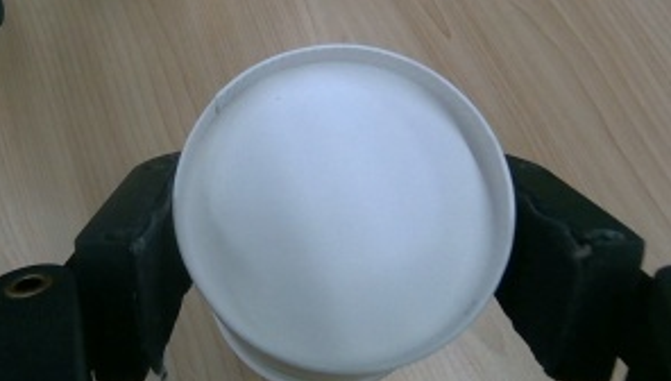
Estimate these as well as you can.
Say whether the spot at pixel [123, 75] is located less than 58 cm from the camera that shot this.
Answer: yes
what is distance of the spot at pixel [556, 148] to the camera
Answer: 27.9 cm
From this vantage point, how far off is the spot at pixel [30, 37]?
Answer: 28.0 cm
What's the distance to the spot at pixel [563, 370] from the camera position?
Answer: 7.8 cm
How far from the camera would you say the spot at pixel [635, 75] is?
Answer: 29.4 cm
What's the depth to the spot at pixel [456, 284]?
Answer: 7.9 cm
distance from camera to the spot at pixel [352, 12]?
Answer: 29.7 cm
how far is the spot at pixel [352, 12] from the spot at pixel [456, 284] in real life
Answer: 25.0 cm
